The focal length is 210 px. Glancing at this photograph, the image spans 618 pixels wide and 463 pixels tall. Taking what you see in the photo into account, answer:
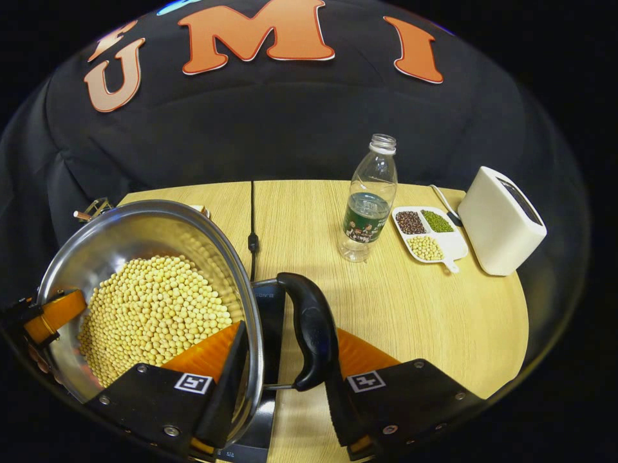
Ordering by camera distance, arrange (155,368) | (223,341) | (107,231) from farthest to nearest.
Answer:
(107,231)
(223,341)
(155,368)

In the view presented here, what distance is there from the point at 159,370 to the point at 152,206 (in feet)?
0.55

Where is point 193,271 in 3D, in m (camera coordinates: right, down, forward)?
(-0.115, 0.046, 0.180)

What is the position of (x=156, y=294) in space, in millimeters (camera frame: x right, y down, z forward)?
(-150, 72, 156)

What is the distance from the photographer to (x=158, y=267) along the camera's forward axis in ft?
0.58

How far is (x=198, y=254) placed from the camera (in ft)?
0.56

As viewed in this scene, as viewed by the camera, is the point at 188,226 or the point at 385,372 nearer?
the point at 385,372

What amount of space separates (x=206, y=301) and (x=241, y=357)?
90mm

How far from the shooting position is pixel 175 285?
0.547ft

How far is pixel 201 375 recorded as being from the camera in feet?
0.21

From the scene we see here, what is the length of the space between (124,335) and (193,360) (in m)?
0.14

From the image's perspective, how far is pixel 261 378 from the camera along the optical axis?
0.08 metres

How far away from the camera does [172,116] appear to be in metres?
0.34

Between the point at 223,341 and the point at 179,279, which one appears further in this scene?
the point at 179,279

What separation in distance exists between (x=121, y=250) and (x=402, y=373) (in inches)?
11.33

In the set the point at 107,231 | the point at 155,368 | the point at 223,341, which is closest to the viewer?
the point at 155,368

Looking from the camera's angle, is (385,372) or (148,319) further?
(148,319)

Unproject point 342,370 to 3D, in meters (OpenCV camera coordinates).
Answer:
(0.019, 0.074, 0.077)

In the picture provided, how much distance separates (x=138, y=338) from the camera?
0.399 feet

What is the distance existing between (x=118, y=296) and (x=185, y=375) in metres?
0.18

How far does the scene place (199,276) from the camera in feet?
0.58

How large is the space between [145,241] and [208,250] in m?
0.10

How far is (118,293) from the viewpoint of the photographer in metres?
0.14
